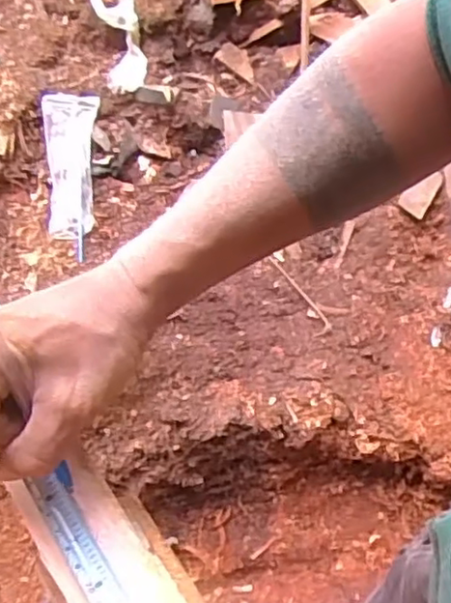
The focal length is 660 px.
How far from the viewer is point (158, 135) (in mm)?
1164

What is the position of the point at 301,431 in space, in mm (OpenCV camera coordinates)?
(118, 202, 1021)

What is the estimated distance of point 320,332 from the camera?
3.466 ft

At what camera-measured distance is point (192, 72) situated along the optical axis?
47.84 inches

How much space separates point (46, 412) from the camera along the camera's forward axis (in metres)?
0.304

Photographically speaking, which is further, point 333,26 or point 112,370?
point 333,26

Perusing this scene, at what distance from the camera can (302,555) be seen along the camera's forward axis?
1.108 metres

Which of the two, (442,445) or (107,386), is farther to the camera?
(442,445)

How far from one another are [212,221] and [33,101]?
2.987 feet

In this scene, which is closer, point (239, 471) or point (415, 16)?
point (415, 16)

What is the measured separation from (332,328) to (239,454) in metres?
0.253

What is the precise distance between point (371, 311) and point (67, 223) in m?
0.523

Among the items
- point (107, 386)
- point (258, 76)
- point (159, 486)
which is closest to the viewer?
point (107, 386)

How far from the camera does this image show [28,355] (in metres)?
0.302

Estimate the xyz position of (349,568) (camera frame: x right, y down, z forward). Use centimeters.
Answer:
(20.7, 44.8, 110.5)

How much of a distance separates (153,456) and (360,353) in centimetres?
36.6

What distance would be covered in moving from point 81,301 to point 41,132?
901mm

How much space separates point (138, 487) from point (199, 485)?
0.105 metres

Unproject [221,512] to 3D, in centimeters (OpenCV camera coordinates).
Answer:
(-0.7, 35.4, 110.5)

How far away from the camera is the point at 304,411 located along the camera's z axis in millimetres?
1014

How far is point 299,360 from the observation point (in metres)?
1.044

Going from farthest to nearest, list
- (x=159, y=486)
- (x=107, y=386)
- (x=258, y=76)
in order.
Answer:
1. (x=258, y=76)
2. (x=159, y=486)
3. (x=107, y=386)

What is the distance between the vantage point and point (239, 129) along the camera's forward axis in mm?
1149
